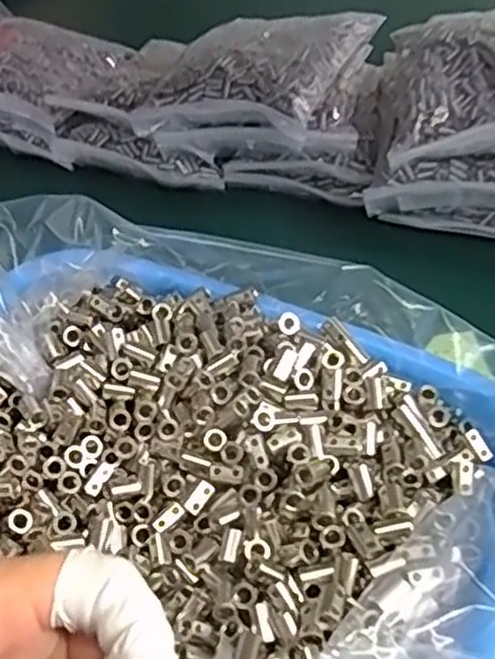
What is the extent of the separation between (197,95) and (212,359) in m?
0.285

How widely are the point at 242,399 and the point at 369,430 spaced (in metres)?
0.057

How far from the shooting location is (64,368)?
34.7 centimetres

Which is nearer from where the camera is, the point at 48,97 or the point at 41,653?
the point at 41,653

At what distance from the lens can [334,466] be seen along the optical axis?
1.019 ft

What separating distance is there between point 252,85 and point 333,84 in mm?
63

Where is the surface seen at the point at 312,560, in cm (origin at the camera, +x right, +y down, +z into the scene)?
(2.6, 9.1, 28.4)

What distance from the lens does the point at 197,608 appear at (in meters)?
0.278

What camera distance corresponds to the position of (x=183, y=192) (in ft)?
1.985

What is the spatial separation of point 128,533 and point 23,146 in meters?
0.421

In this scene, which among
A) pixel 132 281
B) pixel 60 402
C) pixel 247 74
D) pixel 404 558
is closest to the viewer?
pixel 404 558

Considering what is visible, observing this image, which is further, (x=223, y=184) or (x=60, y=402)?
(x=223, y=184)

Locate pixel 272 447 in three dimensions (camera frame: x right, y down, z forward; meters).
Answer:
(0.011, 0.051, 0.316)

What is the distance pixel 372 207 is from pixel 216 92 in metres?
0.142

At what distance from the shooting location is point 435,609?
0.856 ft

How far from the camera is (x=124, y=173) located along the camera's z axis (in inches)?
23.92

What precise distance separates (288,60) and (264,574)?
1.317 feet

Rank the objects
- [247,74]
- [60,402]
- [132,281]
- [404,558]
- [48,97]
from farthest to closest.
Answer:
1. [48,97]
2. [247,74]
3. [132,281]
4. [60,402]
5. [404,558]

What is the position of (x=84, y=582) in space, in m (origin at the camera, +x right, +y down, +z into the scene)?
(-0.040, 0.063, 0.178)

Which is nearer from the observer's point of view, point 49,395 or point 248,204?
point 49,395

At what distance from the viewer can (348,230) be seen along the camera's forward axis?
601 millimetres

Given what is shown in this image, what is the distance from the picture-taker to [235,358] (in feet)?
1.130

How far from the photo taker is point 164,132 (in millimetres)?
575
